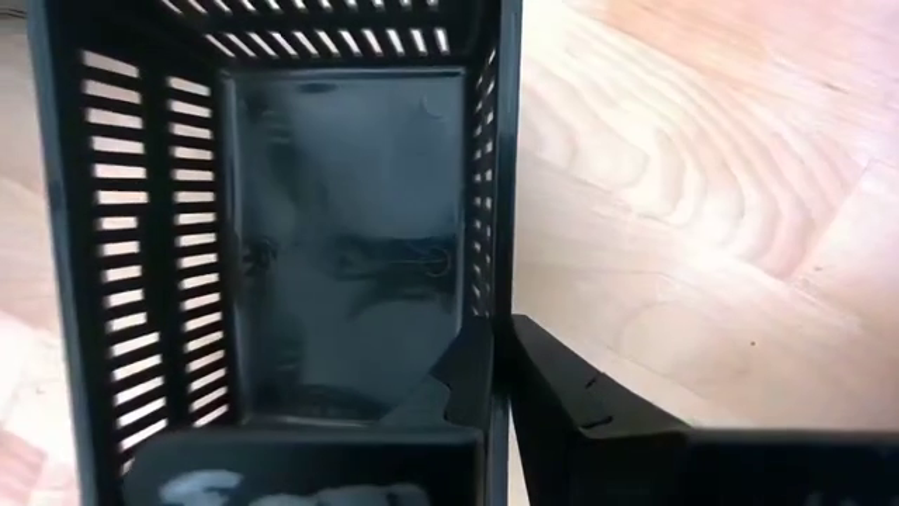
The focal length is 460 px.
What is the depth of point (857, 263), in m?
0.145
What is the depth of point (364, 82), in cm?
15.1
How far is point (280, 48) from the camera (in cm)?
14.3
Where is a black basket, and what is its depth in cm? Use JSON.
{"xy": [278, 132], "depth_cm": 15.5}
